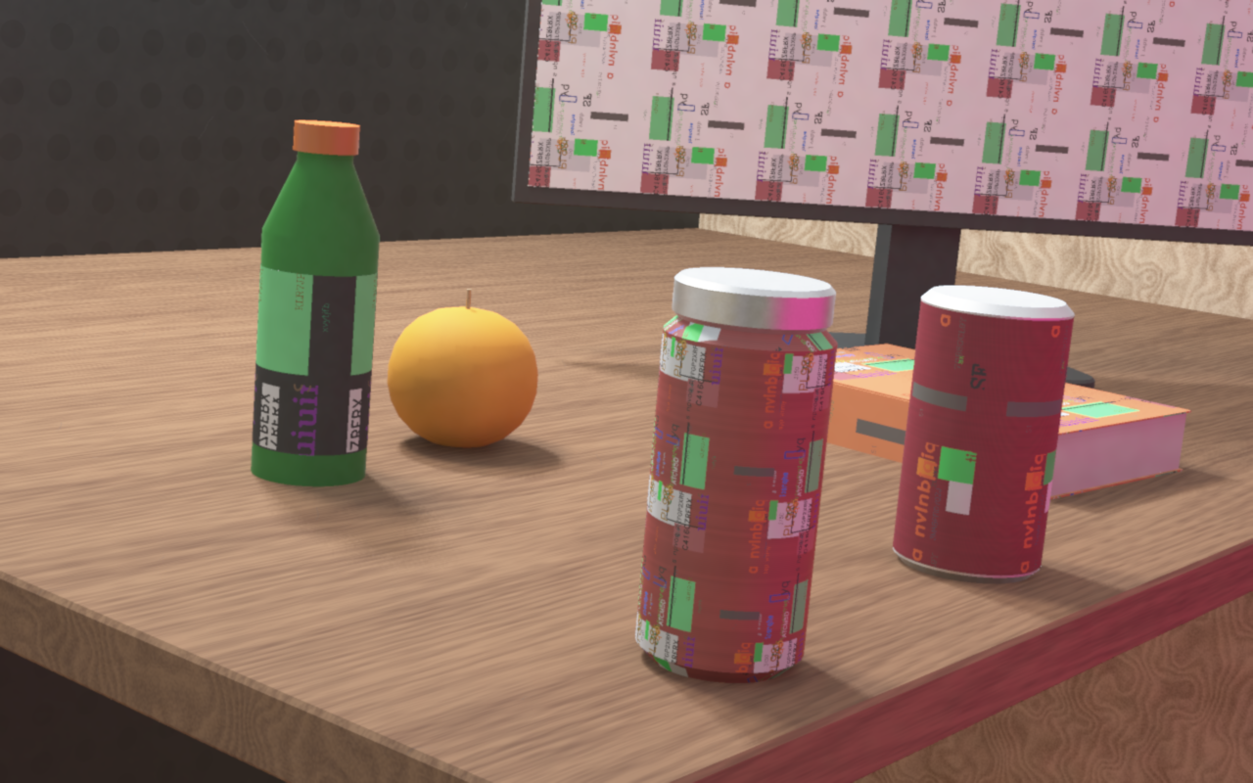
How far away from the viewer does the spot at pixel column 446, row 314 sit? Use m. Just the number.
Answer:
0.96
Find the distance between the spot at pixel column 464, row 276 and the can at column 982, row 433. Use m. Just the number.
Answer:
0.89
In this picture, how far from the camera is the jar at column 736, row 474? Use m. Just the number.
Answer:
0.63
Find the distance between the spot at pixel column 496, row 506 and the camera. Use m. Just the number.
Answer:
0.86
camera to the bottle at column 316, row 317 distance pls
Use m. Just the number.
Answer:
0.85
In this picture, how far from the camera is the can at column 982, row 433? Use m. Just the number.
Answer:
0.79
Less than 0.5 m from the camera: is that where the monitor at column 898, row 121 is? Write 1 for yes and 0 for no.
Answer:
0
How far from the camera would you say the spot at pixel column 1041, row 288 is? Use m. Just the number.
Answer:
1.91
